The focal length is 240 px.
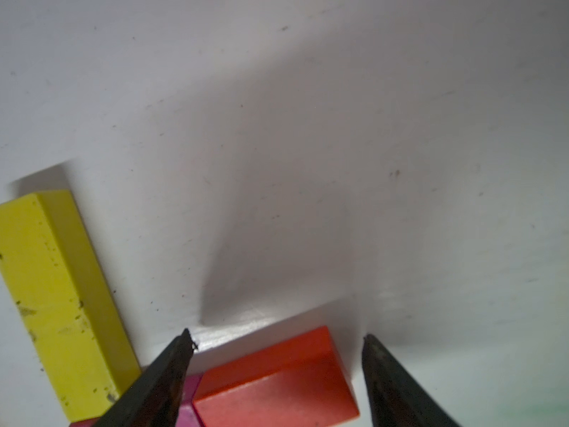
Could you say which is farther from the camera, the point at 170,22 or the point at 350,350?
the point at 350,350

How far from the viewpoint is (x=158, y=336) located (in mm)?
105

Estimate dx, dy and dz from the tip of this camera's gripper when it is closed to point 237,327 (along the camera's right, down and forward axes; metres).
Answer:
(-0.015, -0.004, 0.008)

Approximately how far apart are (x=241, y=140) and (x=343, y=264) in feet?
0.197

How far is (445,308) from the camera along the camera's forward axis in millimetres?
100

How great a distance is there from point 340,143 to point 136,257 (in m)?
0.093

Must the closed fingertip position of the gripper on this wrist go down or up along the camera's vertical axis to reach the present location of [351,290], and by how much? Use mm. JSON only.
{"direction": "up", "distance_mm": 21}

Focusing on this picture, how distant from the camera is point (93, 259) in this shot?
96 millimetres

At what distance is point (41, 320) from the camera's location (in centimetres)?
8.9

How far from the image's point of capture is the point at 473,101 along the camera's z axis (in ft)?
0.283

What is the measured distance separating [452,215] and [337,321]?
0.059 metres

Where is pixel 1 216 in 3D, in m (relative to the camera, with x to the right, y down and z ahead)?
(-0.104, 0.001, 0.081)

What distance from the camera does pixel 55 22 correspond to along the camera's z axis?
3.18 inches

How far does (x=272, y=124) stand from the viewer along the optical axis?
0.088 meters

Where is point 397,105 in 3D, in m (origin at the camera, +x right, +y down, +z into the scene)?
(0.039, -0.035, 0.087)

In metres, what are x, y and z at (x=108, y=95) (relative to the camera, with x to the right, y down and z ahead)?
(-0.066, -0.041, 0.085)

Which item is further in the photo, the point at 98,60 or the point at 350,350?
the point at 350,350

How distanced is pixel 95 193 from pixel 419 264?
13.2cm

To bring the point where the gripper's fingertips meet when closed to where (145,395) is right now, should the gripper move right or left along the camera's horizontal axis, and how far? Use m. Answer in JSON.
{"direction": "left", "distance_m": 0.033}

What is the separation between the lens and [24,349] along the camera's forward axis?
0.347ft

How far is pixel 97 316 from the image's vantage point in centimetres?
9.2

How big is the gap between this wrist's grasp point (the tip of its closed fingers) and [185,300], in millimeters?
41

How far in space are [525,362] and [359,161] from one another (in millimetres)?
102

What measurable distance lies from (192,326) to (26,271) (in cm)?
6.6
